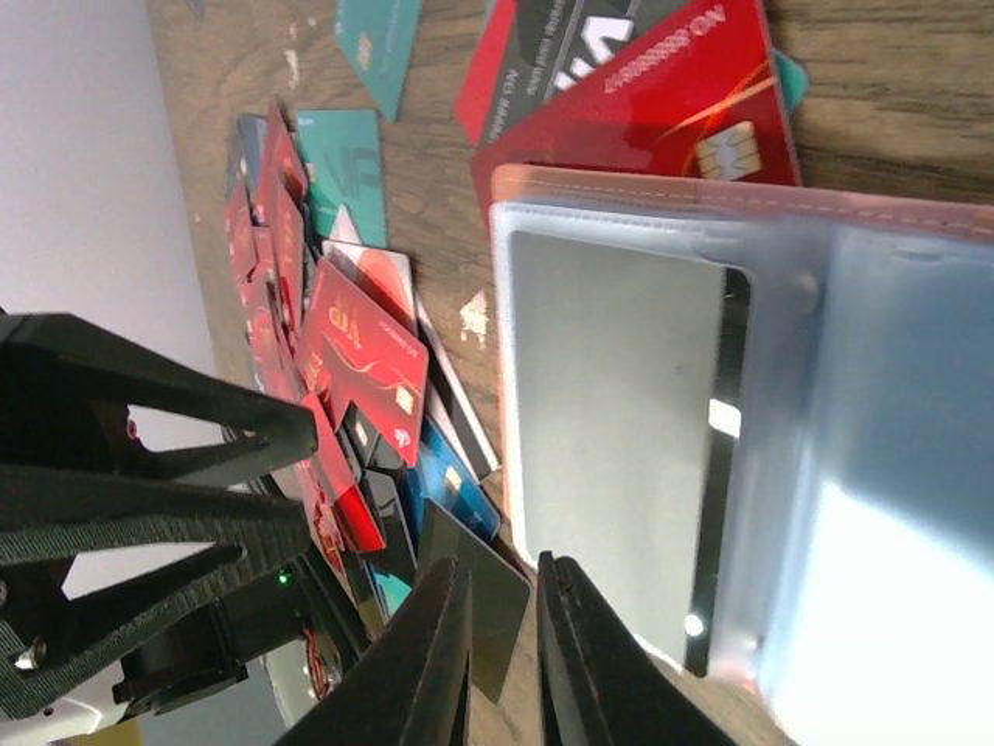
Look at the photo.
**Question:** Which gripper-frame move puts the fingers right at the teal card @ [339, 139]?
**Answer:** 6.6 centimetres left, 5.4 centimetres up, 18.8 centimetres forward

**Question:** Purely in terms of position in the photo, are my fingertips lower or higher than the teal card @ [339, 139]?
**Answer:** lower

